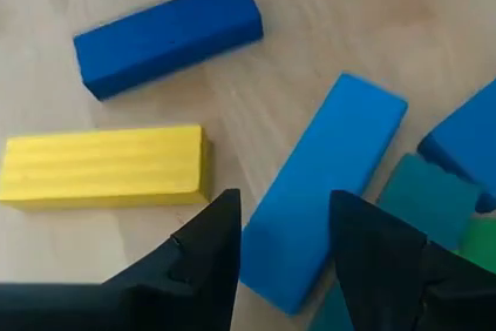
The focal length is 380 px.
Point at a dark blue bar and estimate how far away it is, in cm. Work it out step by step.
Pixel: (168, 36)
Endpoints: (80, 71), (255, 3)
Size in the image = √((255 - 80)² + (71 - 3)²) = 188 px
Physical size ≈ 7.0 cm
Distance from the camera = focal length × physical size / size in the image = 380 × 7.0 / 188 = 14.1 cm
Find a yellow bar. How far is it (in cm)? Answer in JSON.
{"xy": [103, 166], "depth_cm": 12.6}
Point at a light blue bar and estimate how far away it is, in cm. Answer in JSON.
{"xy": [278, 271], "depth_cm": 10.8}
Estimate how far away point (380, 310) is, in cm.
7.6
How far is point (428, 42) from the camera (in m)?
0.14
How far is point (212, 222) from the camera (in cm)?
8.2
